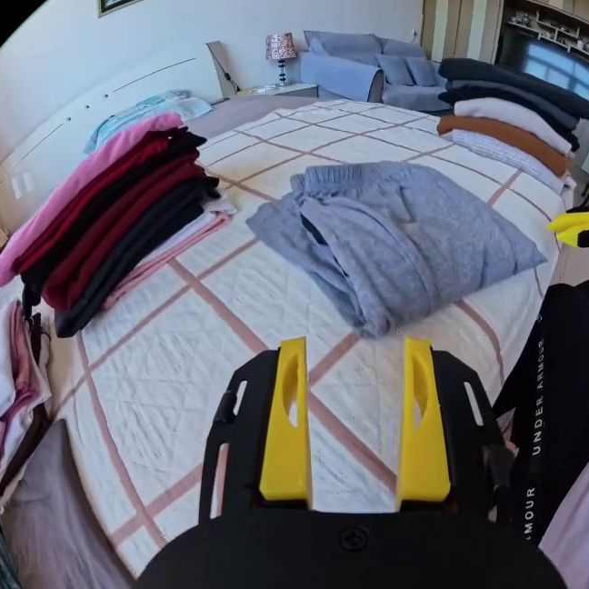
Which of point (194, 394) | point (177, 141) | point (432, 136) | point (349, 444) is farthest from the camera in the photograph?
point (432, 136)

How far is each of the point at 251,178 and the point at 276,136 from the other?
299mm

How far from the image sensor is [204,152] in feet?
2.413

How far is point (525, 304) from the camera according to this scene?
26.1 cm

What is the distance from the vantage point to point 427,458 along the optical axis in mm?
55

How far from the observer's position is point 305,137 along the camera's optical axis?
25.93 inches

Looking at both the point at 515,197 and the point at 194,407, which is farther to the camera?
the point at 515,197

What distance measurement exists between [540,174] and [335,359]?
2.274 feet

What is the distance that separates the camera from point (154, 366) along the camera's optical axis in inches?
10.15

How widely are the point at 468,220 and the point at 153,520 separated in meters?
0.495

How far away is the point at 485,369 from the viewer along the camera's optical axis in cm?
21.2

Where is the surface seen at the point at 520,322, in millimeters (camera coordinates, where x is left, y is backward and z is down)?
(-299, -252, 24)

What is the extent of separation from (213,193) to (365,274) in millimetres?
299

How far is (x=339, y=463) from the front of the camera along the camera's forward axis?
17.0cm

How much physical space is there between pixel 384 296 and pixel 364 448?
0.457 ft

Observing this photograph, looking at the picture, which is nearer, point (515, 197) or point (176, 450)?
point (176, 450)

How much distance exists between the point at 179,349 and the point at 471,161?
2.318ft

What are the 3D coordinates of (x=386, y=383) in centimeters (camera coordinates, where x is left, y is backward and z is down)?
(-8.1, -20.6, 7.8)

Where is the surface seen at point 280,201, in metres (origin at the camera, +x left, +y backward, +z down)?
(0.026, -0.403, -0.149)

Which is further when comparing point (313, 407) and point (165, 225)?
point (165, 225)

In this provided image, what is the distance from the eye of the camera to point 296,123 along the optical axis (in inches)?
31.09

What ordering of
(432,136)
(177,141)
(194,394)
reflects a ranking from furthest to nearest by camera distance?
(432,136)
(177,141)
(194,394)

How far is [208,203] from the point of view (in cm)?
40.2
